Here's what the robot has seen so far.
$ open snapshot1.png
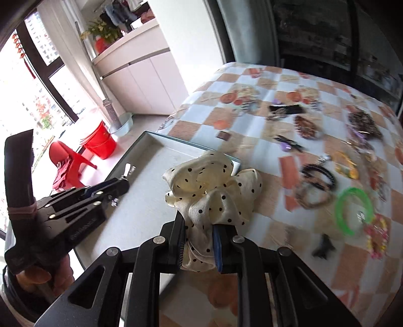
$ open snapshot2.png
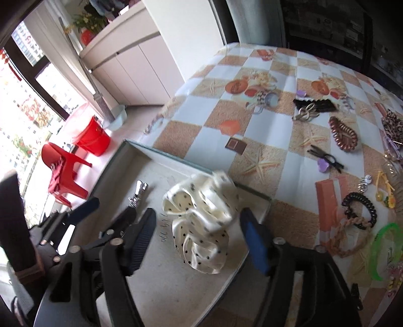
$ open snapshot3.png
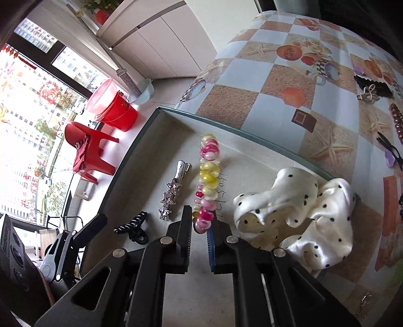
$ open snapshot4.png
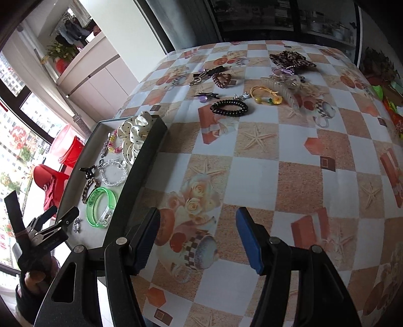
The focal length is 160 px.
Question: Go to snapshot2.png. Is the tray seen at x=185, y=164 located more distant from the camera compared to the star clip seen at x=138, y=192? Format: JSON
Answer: {"answer": false}

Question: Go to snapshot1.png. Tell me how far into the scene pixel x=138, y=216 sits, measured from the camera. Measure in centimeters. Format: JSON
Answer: {"answer_cm": 23.9}

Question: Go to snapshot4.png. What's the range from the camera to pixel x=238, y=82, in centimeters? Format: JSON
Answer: {"answer_cm": 28.4}

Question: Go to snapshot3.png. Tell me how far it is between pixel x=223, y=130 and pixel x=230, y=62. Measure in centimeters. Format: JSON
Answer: {"answer_cm": 15.1}

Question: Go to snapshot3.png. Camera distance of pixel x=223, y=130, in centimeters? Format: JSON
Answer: {"answer_cm": 12.5}

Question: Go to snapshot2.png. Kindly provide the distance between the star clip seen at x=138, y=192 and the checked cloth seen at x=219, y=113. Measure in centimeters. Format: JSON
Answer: {"answer_cm": 16.7}

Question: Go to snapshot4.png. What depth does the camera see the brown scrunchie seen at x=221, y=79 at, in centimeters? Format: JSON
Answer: {"answer_cm": 29.0}

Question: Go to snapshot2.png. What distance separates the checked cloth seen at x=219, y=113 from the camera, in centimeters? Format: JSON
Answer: {"answer_cm": 22.9}

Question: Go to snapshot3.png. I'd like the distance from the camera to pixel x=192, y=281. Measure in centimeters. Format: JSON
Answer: {"answer_cm": 12.1}

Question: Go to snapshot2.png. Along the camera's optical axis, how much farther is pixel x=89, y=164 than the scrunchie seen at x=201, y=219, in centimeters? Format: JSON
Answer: {"answer_cm": 114.9}

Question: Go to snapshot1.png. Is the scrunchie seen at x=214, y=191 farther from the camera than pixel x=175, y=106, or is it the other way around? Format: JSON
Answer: {"answer": "pixel x=175, y=106"}

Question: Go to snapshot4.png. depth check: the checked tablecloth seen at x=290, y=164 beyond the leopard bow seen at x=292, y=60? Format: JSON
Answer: {"answer": false}

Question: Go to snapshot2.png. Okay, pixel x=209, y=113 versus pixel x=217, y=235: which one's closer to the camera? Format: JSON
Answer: {"answer": "pixel x=217, y=235"}

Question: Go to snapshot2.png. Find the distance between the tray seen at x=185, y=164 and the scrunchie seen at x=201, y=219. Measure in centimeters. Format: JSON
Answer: {"answer_cm": 7.0}

